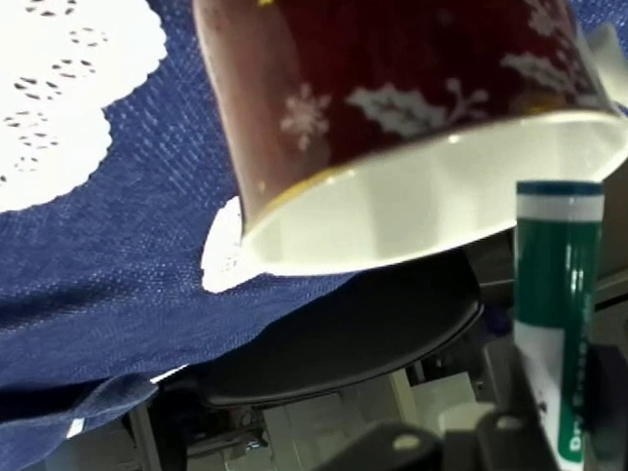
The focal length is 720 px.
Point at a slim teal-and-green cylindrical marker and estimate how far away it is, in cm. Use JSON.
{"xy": [560, 203], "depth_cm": 14.9}
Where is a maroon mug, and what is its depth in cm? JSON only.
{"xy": [417, 91], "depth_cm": 13.2}
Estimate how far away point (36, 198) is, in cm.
30.9
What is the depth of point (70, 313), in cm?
50.9
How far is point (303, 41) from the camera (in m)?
0.138
